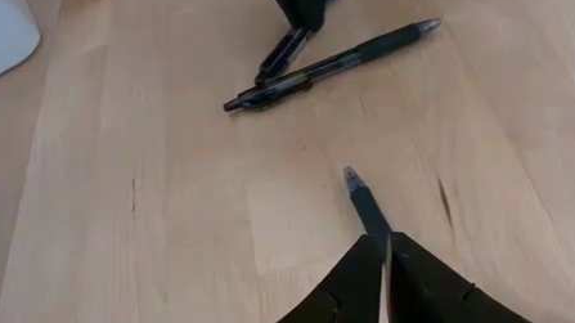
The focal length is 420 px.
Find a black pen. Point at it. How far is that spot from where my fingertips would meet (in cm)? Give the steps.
Where the fingertips would meet: at (379, 251), depth ≈ 11.0 cm
Black pen: at (264, 95), depth ≈ 25.1 cm
Forward = object depth − fingertip depth = 25.1 − 11.0 = 14.1 cm
Right of the fingertips ≈ -5.6 cm
Down from the fingertips ≈ -6.9 cm
Total distance = √(forward² + right² + down²) = √(14.1² + (-5.6)² + (-6.9)²) = 16.7 cm
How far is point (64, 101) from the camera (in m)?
0.29
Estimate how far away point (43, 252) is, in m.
0.23
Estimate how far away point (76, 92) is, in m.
0.29
